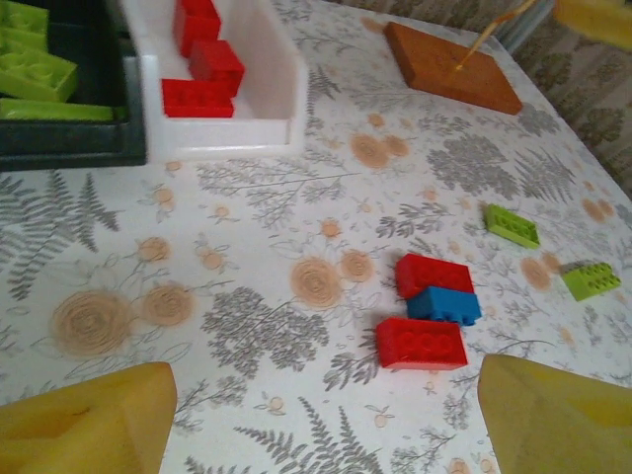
Query: Picture a shutter sliding down over the image from the top. Which gets covered first: the lime green brick seen at (x=504, y=222) or the blue brick seen at (x=437, y=303)?
Result: the lime green brick
Query: If this image were projected onto a see-through screen, is the lime green brick seen at (x=504, y=222) on the right or left for viewers behind the screen?
Result: left
Query: Panning which way, right or left, would carry the blue brick seen at (x=437, y=303) out of view before it ever reaches the centre?
Result: left
Query: Which half of the photo should I crop off to remove the blue brick seen at (x=437, y=303), left or right?
Result: right
